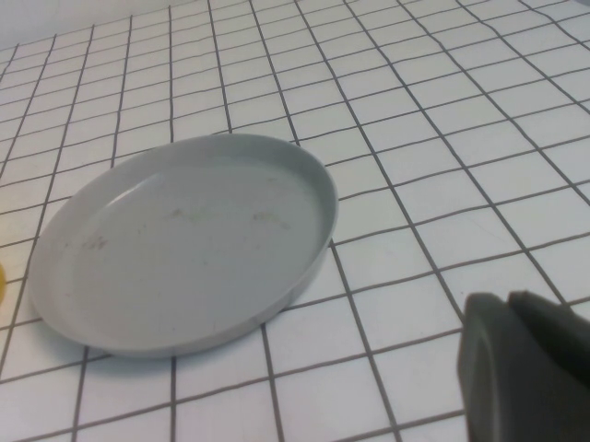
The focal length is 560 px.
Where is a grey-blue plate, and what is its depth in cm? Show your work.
Location: (185, 239)
Endpoints: (30, 293), (336, 201)
Size in the image = √((336 - 30)² + (293 - 201)²) = 320 px
Real size ≈ 18.7 cm
Depth = focal length × real size / size in the image = 560 × 18.7 / 320 = 32.7 cm
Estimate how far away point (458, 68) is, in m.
0.459
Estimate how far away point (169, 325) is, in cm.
30.7
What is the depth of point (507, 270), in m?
0.296
